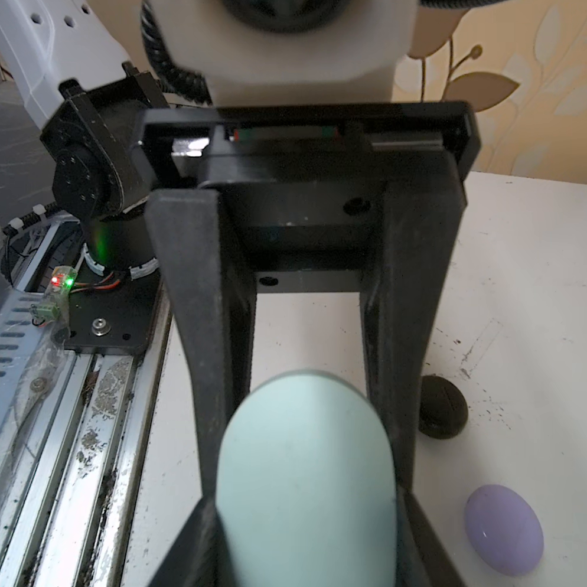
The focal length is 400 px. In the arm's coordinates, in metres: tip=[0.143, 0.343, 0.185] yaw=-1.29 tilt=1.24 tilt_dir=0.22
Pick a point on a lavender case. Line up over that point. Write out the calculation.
Lavender case: pixel (505, 530)
Going straight down, the gripper lands at: (298, 517)
Offset right in the image ~ 0.162 m
Offset up in the image ~ 0.044 m, ignoring height (the point only appears below the landing spot because of the viewpoint)
Image right, in the arm's axes = (cos(yaw), sin(yaw)) = (cos(-1.29), sin(-1.29)) = (0.277, -0.961)
Image up, in the arm's axes = (-sin(yaw), cos(yaw)) = (0.961, 0.277)
Move = offset right * image right + offset up * image up = 0.162 * (0.277, -0.961) + 0.044 * (0.961, 0.277) = (0.087, -0.143) m
New position = tip + move = (0.143, 0.343) + (0.087, -0.143) = (0.230, 0.200) m
Length of the move = sqrt(0.087**2 + (-0.143)**2) = 0.167 m
Lined up before moving (within 0.02 m)? 0.167 >= 0.02, so no
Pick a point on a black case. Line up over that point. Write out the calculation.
Black case: pixel (441, 414)
Going straight down, the gripper lands at: (298, 517)
Offset right in the image ~ 0.139 m
Offset up in the image ~ 0.118 m
Image right, in the arm's axes = (cos(yaw), sin(yaw)) = (cos(-1.29), sin(-1.29)) = (0.277, -0.961)
Image up, in the arm's axes = (-sin(yaw), cos(yaw)) = (0.961, 0.277)
Move = offset right * image right + offset up * image up = 0.139 * (0.277, -0.961) + 0.118 * (0.961, 0.277) = (0.152, -0.101) m
New position = tip + move = (0.143, 0.343) + (0.152, -0.101) = (0.295, 0.242) m
Length of the move = sqrt(0.152**2 + (-0.101)**2) = 0.182 m
Lined up before moving (within 0.02 m)? 0.182 >= 0.02, so no
